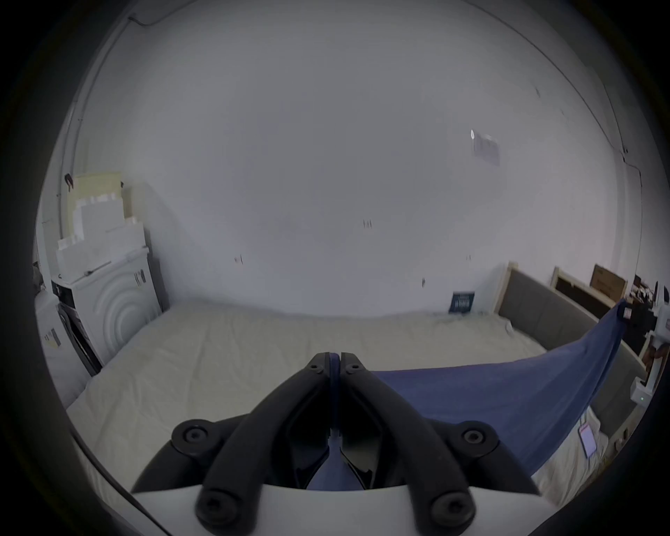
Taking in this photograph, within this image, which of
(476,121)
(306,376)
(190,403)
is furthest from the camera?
(476,121)

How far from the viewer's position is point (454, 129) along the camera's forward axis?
728 mm

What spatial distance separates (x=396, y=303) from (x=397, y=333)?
0.704ft

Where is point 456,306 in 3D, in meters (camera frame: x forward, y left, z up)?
(1.062, -0.741, -0.231)

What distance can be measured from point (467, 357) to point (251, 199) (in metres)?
1.205

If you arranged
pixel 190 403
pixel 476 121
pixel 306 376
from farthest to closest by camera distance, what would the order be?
1. pixel 476 121
2. pixel 190 403
3. pixel 306 376

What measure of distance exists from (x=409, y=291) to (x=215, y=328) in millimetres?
1003

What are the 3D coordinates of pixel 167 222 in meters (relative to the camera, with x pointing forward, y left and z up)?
(0.873, 0.993, 0.271)

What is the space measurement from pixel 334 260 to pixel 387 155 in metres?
0.565

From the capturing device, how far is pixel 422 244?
36.96 inches

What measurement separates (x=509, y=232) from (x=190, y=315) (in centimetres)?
190.3

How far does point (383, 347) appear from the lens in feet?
2.530

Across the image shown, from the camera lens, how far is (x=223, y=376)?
0.547 metres

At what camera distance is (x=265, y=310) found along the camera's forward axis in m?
1.025

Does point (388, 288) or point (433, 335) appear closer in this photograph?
point (433, 335)

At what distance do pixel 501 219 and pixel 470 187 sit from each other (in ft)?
1.010

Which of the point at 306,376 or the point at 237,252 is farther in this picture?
the point at 237,252

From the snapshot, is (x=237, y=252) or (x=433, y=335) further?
(x=237, y=252)

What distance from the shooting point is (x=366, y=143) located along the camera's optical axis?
77.7 cm

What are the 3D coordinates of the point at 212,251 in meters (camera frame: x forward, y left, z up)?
(0.937, 0.668, 0.094)

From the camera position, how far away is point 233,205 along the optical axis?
0.862 meters

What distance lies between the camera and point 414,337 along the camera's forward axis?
2.724ft

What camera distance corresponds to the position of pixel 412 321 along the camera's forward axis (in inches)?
37.80
